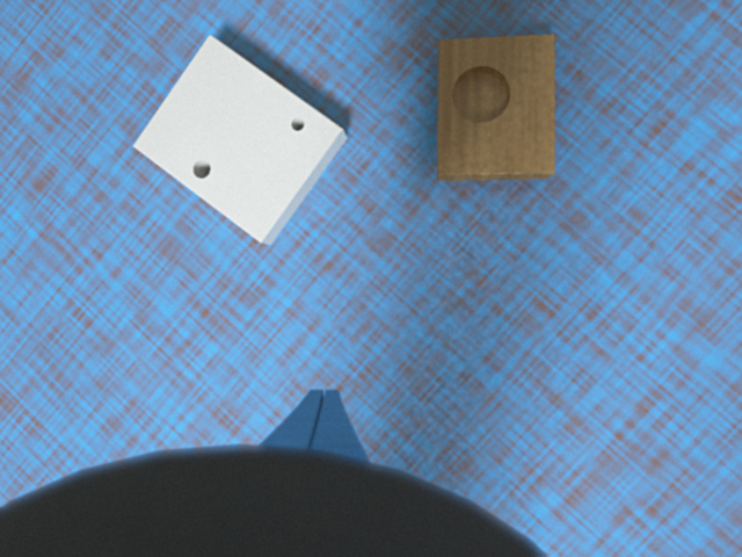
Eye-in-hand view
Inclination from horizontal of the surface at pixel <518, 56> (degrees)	0°
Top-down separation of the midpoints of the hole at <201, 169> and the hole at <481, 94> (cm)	13.3 cm
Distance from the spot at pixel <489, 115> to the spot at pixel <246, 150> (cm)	11.3 cm
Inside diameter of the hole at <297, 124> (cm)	0.6 cm
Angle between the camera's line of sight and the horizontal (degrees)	84°
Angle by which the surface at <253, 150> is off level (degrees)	0°
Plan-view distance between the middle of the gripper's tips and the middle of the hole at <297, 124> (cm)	11.2 cm
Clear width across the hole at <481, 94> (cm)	2.5 cm
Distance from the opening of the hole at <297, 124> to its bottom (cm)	1.0 cm
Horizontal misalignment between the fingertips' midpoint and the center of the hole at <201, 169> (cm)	11.7 cm
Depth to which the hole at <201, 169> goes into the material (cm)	1.2 cm
